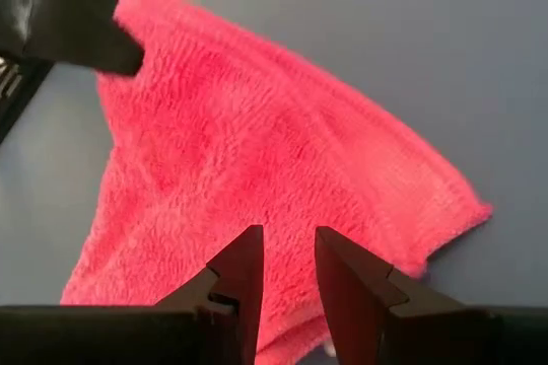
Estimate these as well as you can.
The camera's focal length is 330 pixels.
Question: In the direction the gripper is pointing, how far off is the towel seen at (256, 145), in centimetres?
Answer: Something like 5.4 cm.

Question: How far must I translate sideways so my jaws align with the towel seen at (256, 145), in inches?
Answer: Best guess: 0.4 in left.

